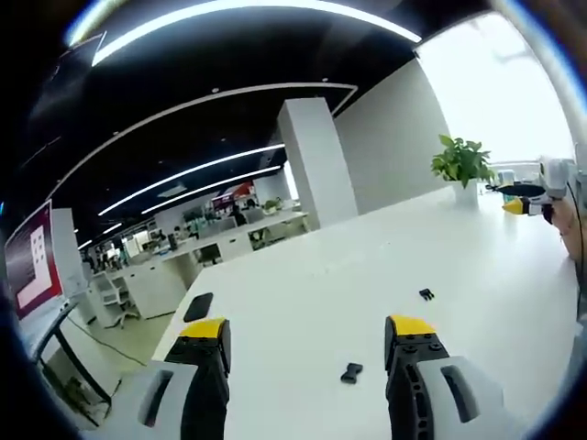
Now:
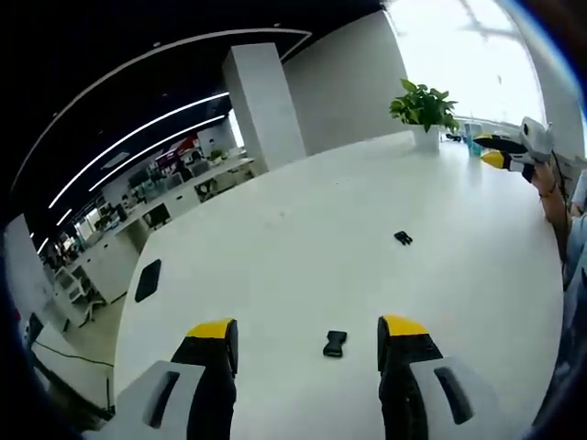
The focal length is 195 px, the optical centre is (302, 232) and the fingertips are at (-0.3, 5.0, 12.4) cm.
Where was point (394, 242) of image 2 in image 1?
[418, 298]
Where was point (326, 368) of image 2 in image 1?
[340, 391]
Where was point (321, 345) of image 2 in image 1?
[339, 373]
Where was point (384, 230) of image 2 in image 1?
[412, 286]
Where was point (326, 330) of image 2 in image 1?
[346, 363]
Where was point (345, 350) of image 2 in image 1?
[359, 378]
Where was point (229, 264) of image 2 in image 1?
[274, 307]
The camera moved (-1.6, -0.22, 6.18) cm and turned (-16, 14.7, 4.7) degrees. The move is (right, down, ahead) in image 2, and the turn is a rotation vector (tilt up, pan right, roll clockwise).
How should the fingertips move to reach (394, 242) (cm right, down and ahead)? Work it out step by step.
Same point in image 1: (418, 298)
Lens distortion: too large to triangulate
Depth ≈ 27.9 cm
Right of the camera ≈ 14.5 cm
Down from the camera ≈ 1.6 cm
Offset = (right, down, depth) - fingertips = (14.5, 1.6, 27.9) - (-0.3, 5.0, 12.4) = (14.8, -3.4, 15.5) cm
Would closing now pinch that exact spot? no
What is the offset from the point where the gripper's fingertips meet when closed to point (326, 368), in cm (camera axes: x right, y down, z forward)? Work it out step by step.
Same point in image 1: (340, 391)
Lens distortion: too large to triangulate
Depth ≈ 15.1 cm
Right of the camera ≈ 2.3 cm
Down from the camera ≈ 13.1 cm
Offset = (right, down, depth) - fingertips = (2.3, 13.1, 15.1) - (-0.3, 5.0, 12.4) = (2.6, 8.1, 2.7) cm
Would closing now pinch that exact spot? no
